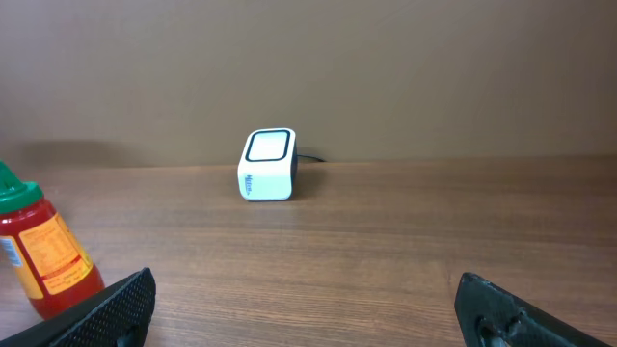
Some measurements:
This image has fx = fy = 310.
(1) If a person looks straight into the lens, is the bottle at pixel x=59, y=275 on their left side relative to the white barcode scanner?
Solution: No.
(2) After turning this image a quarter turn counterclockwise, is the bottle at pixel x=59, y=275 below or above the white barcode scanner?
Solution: Below.
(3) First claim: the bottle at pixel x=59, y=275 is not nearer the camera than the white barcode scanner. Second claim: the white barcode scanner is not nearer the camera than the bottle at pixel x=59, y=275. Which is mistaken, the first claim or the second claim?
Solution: The first claim.
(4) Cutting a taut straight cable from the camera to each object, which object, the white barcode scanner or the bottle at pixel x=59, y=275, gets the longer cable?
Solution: The white barcode scanner.
